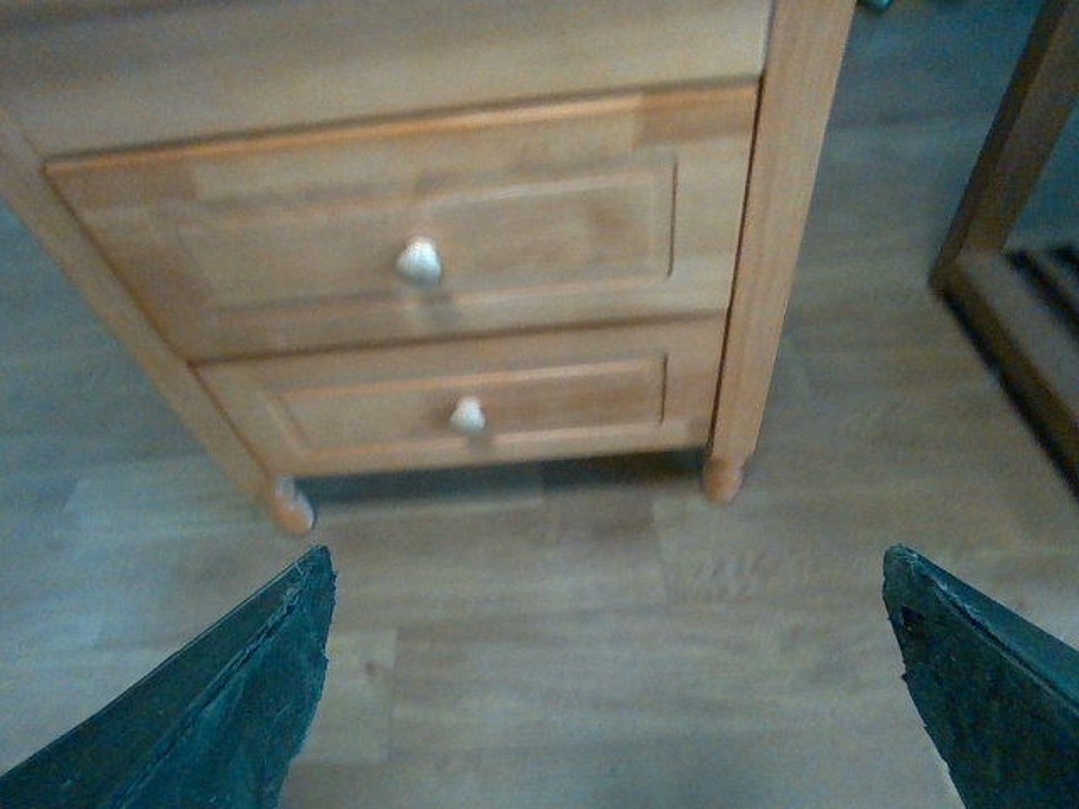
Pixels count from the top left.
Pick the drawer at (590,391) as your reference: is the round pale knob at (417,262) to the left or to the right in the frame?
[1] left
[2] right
1
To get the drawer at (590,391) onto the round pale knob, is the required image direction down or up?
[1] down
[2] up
2
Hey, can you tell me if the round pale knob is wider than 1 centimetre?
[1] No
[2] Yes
2
